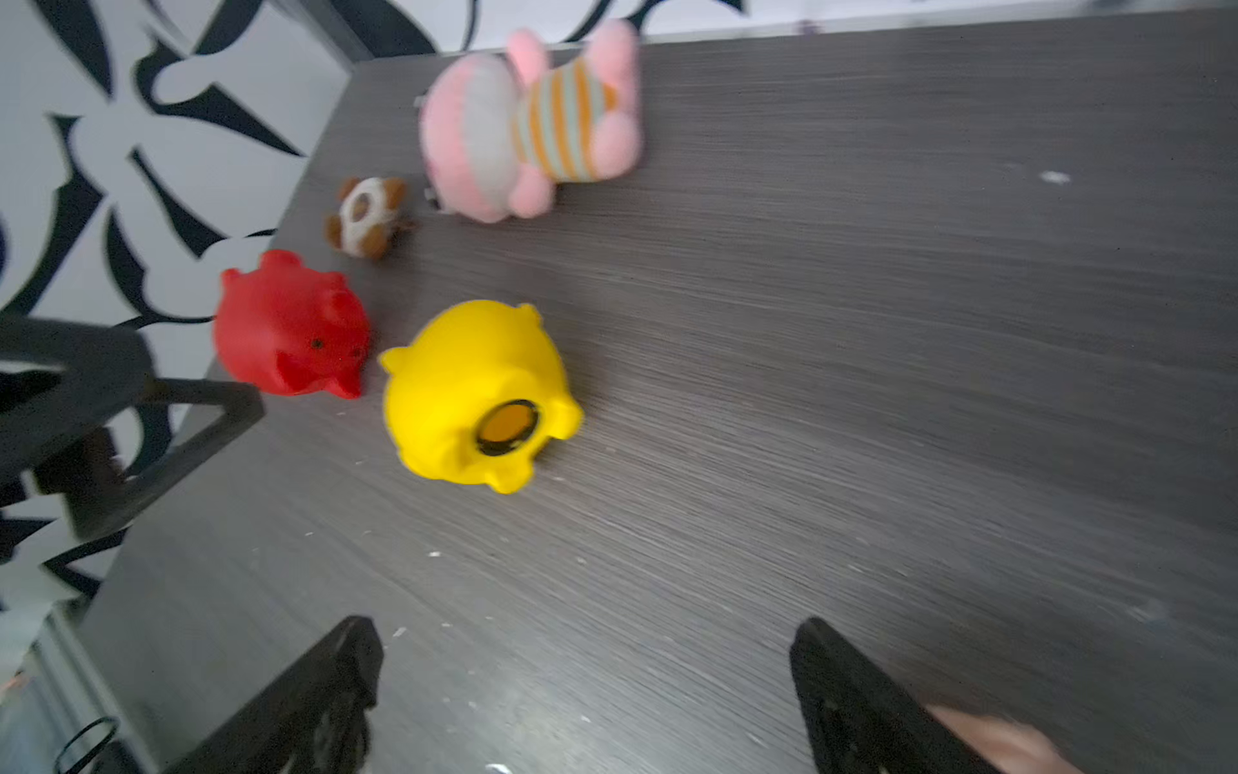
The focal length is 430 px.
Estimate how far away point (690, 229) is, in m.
0.33
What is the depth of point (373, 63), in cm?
58.4
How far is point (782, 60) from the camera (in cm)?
34.1
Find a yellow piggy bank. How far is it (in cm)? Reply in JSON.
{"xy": [479, 401], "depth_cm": 23.6}
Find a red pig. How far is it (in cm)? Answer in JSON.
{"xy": [290, 315], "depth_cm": 34.0}
